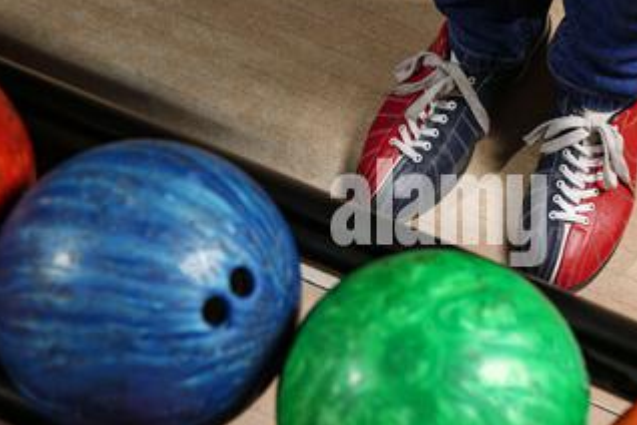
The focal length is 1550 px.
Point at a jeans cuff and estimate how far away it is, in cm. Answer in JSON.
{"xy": [495, 57], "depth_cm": 164.8}
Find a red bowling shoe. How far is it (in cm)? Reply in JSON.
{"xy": [583, 193], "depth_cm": 162.5}
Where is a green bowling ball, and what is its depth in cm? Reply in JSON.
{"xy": [433, 393], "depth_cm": 113.3}
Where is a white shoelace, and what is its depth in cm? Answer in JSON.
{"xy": [583, 161], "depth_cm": 162.4}
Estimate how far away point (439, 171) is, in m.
1.658
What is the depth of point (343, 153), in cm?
169.1
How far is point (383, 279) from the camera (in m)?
1.186
